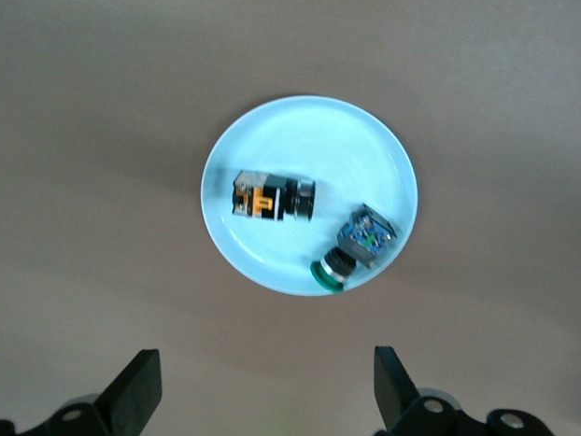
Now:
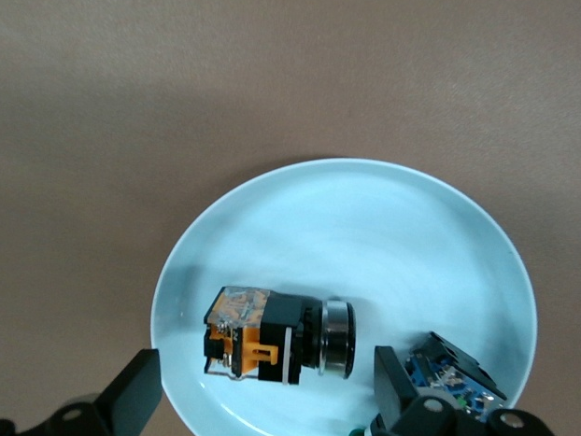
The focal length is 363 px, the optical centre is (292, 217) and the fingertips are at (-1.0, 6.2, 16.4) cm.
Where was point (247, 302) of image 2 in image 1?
[255, 177]
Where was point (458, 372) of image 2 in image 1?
[371, 221]
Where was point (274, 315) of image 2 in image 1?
[271, 183]
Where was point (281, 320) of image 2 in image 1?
[275, 185]
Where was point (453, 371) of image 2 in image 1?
[369, 220]
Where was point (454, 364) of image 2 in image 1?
[369, 216]
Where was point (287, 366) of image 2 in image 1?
[277, 210]
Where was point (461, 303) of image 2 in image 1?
[380, 186]
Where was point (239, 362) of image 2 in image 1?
[251, 208]
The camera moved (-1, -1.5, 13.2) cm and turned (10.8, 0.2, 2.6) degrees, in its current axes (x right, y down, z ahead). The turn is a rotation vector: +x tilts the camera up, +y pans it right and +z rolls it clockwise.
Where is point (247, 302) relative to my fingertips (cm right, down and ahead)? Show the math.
In image 1: (255, 177)
Lens distortion: small
Corrected for the turn = (255, 177) rotated by (-10.8, -0.2, -2.6) degrees = (254, 247)
Disparity in y = 247 - 302 = -55 px
Pixels from centre = 247 - 217 = 30 px
Depth = (focal length * move down - pixels from centre * move ahead) / disparity = (363 * (-1.5) - 30 * 13.2) / (-55) = (-544.5 - 396) / (-55) = -940.5 / (-55) = 17.1 cm
Right of the camera = (x - centre x) * depth / focal length = (247 - 292) * 17.1 / 363 = -2.1 cm
Down from the camera = (y - centre y) * depth / focal length = (302 - 217) * 17.1 / 363 = 4.0 cm
Offset = (right, down, depth) - fingertips = (-2.1, 4.0, 17.1) - (-1.0, 6.2, 16.4) = (-1.1, -2.2, 0.7) cm
Between the fingers? no
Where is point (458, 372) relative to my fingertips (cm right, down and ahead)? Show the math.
In image 1: (371, 221)
Lens distortion: small
Corrected for the turn = (371, 221) rotated by (-10.8, -0.2, -2.6) degrees = (373, 287)
Disparity in x = 373 - 458 = -85 px
Pixels from centre = 373 - 292 = 81 px
Depth = (focal length * move right - pixels from centre * move ahead) / disparity = (363 * (-1) - 81 * 13.2) / (-85) = (-363 - 1069.2) / (-85) = -1432.2 / (-85) = 16.8 cm
Right of the camera ~ 7.8 cm
Down from the camera ~ 7.3 cm
Offset = (right, down, depth) - fingertips = (7.8, 7.3, 16.8) - (-1.0, 6.2, 16.4) = (8.8, 1.1, 0.4) cm
Between the fingers? no
